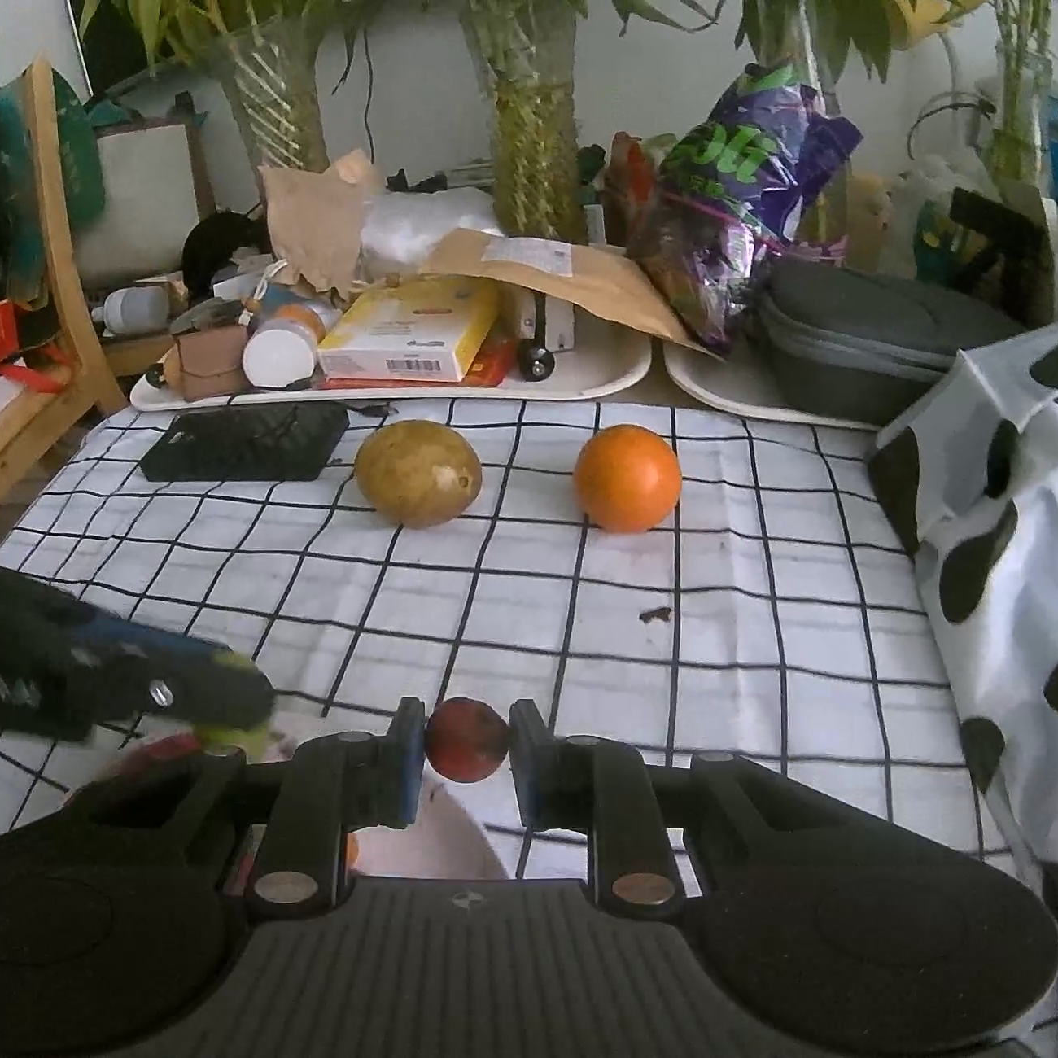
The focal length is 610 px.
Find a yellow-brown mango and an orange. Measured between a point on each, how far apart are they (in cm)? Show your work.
Yellow-brown mango: at (418, 474), depth ≈ 28.4 cm
Orange: at (627, 478), depth ≈ 26.7 cm
Gap in the image plane ≈ 9.5 cm
Depth gap = 28.4 - 26.7 = 1.7 cm
Straight-line distance = sqrt(gap in the image plane^2 + depth gap^2) = sqrt(9.5^2 + 1.7^2) = 9.7 cm
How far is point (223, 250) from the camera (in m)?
0.76
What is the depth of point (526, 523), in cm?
30.8
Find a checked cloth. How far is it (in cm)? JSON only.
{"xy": [638, 636], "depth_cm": 25.2}
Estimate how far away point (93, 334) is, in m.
0.75
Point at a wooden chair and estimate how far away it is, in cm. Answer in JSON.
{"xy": [60, 245], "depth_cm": 63.5}
